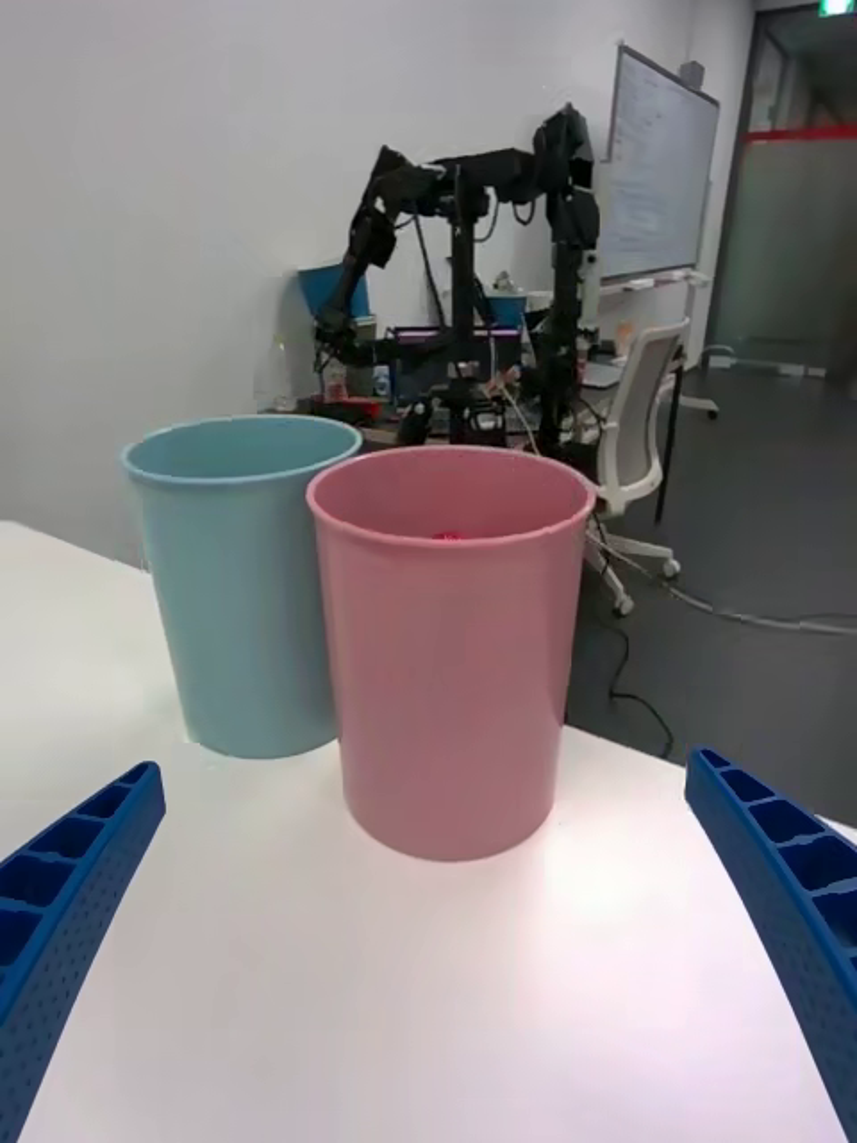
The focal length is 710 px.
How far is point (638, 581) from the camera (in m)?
2.58
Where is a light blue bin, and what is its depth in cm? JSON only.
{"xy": [243, 581], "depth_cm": 45.7}
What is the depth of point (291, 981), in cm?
36.9
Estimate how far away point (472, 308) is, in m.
0.94
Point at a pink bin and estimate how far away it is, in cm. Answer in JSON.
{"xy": [450, 650], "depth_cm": 36.3}
